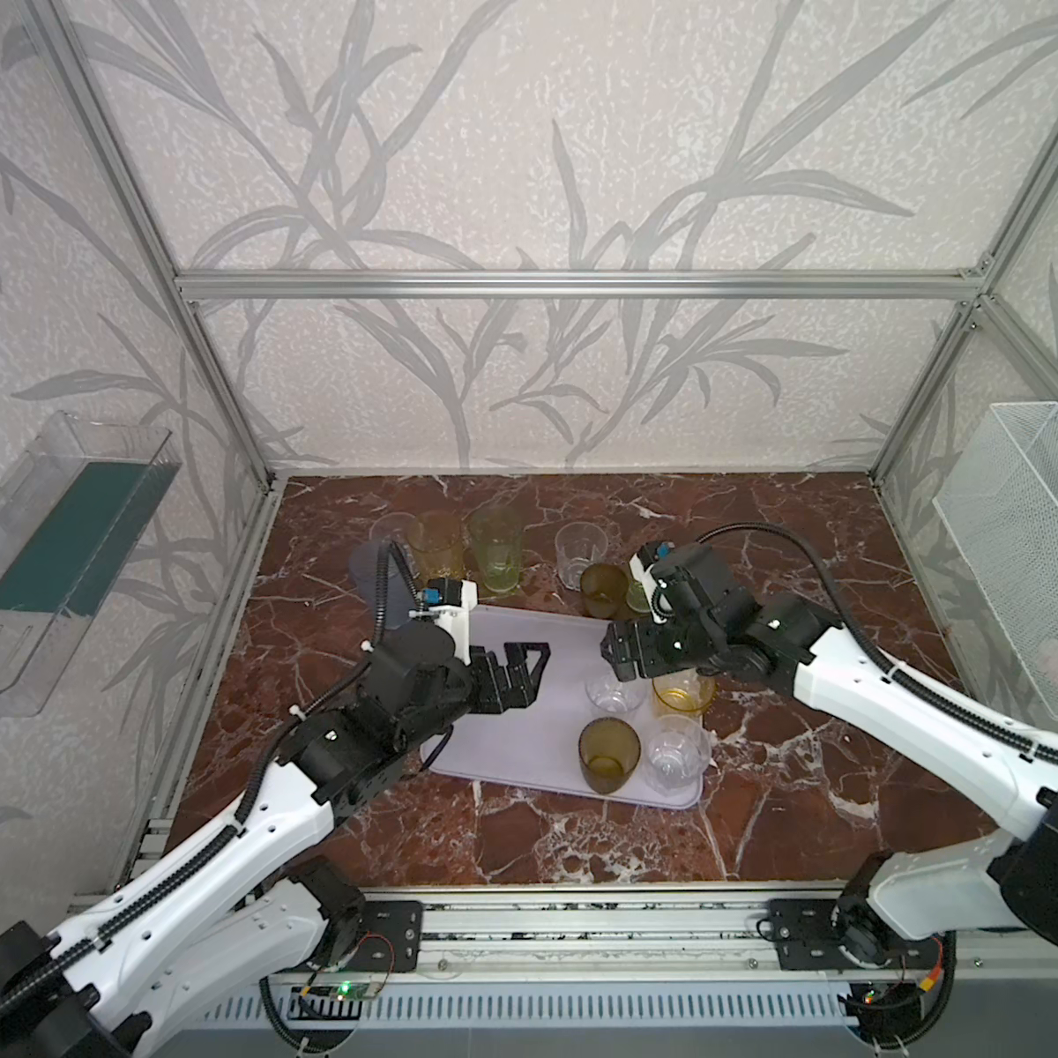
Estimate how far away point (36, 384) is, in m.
0.730
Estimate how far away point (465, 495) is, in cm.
121.0
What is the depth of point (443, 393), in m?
1.149
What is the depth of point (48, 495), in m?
0.747
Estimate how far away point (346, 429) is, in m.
1.216
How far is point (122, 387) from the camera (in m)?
0.885
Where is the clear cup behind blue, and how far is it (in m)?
(406, 528), 1.050 m
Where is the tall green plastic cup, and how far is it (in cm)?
(500, 574), 101.4 cm
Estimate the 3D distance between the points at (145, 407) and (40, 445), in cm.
23.0
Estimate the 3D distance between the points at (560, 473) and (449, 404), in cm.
25.0
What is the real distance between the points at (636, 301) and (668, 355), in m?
0.119
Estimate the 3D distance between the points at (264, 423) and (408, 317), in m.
0.363
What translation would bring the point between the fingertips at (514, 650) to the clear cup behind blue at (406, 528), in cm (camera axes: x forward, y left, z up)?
28.5, 18.7, 14.5
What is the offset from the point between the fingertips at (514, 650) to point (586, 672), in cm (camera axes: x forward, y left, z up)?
11.6, -9.3, -5.1
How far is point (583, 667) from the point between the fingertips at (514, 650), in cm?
15.7
